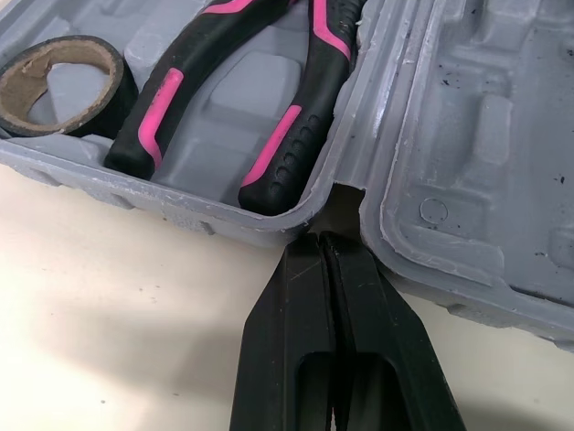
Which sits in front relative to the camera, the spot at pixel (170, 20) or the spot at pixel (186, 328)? the spot at pixel (186, 328)
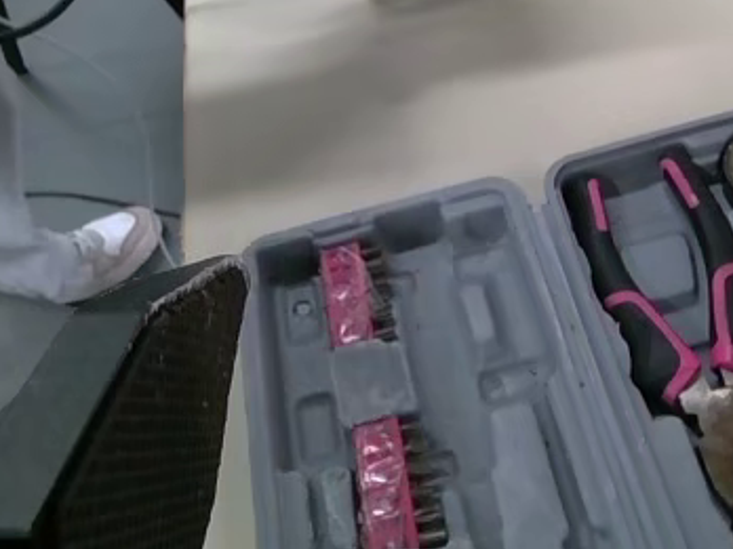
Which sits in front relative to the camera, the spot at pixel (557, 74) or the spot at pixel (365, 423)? the spot at pixel (365, 423)
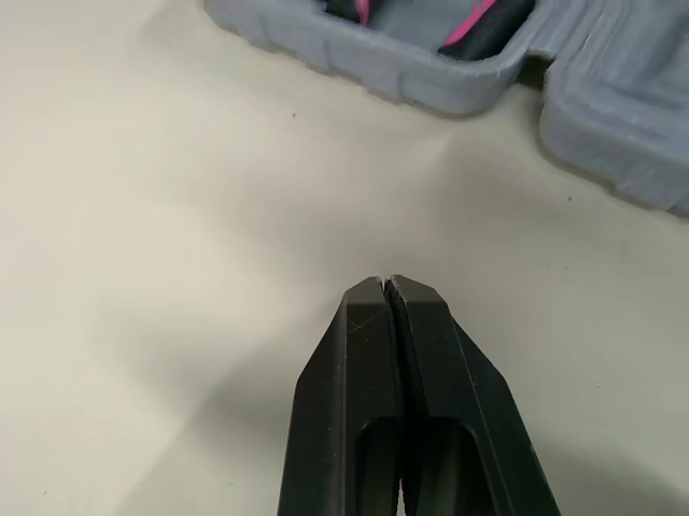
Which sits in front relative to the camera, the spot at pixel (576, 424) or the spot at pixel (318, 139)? the spot at pixel (576, 424)
